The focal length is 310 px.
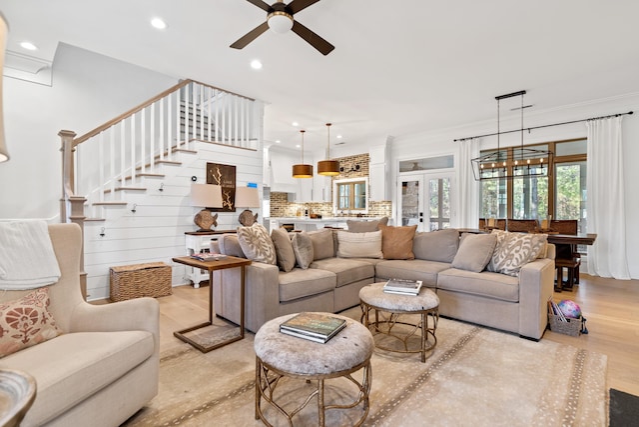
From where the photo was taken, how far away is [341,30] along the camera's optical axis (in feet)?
10.9

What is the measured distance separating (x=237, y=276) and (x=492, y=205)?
570 centimetres

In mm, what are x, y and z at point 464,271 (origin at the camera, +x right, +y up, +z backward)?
(1489, -594, -3201)

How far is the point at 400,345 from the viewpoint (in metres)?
2.60

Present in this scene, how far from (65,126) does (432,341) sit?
577 centimetres

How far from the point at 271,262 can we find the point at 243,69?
2.77 m

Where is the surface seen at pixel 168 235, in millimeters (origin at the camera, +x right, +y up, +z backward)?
(-2204, -320, -4551)

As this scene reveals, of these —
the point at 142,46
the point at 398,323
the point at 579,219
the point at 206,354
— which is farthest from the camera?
the point at 579,219

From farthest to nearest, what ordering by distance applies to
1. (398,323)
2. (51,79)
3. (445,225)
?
(445,225) > (51,79) > (398,323)

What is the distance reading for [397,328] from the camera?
2.93m

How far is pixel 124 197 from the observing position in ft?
13.6

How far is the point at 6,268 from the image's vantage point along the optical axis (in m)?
1.57

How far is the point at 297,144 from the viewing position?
345 inches

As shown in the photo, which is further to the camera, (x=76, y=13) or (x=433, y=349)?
(x=76, y=13)

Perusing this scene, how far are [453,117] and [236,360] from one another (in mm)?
5998

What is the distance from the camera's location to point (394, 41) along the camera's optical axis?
3.50m

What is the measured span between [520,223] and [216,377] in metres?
5.20

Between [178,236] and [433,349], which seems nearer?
[433,349]

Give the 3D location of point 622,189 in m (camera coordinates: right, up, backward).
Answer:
(4.90, 0.39, -5.05)

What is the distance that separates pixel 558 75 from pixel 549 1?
1.96m

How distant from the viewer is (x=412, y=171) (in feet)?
25.5

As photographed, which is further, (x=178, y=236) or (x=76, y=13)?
(x=178, y=236)

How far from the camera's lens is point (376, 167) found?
8.04 m
